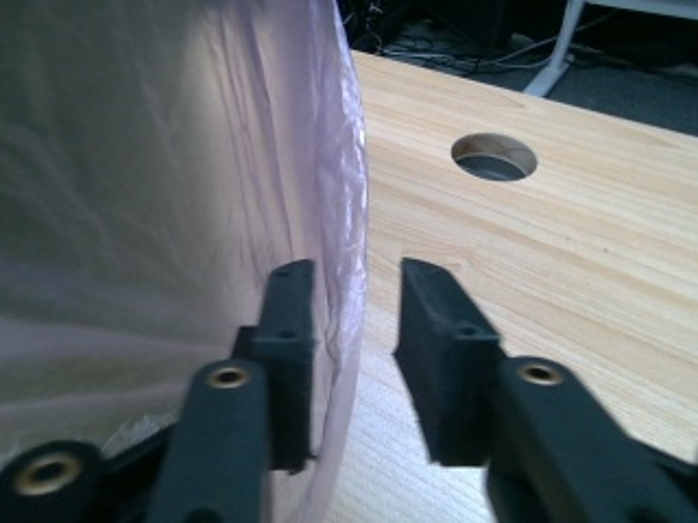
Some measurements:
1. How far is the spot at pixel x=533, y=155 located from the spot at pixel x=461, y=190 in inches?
2.4
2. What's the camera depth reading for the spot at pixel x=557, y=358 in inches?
7.6
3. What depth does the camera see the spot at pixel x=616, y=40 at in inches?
67.7
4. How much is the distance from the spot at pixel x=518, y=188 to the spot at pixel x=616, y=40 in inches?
72.1
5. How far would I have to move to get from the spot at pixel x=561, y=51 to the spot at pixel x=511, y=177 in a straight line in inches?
63.0
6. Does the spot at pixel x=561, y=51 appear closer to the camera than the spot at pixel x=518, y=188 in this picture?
No.
